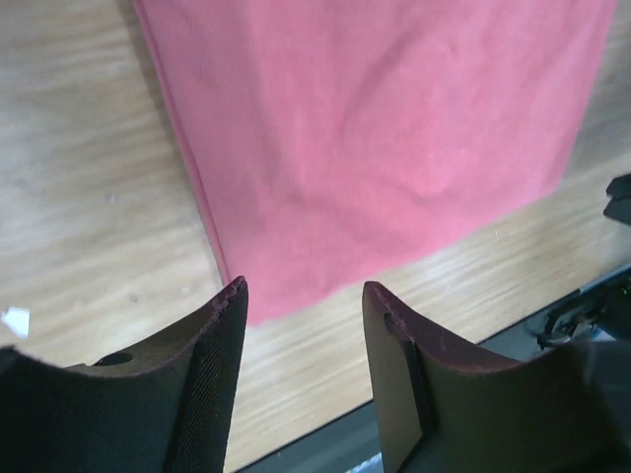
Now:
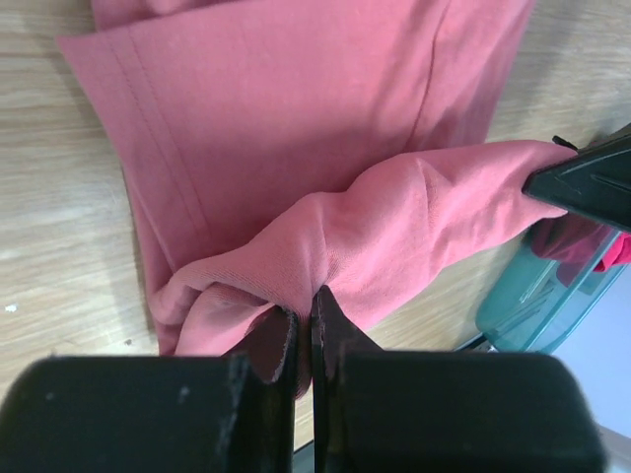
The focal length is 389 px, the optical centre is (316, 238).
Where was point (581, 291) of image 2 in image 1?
out of view
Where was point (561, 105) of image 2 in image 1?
out of view
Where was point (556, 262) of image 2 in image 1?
out of view
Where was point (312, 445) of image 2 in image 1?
on the gripper
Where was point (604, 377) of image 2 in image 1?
out of view
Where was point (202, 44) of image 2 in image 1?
out of view
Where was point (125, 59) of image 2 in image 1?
out of view
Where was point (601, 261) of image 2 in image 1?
out of view
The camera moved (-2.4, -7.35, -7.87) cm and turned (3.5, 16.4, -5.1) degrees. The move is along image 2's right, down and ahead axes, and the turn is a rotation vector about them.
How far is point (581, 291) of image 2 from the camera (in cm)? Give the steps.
Match in image 1: out of view, so can't triangulate
Depth by eye ~ 60.4 cm
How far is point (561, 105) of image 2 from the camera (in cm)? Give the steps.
Match in image 1: out of view, so can't triangulate
Depth by eye ~ 35.7 cm
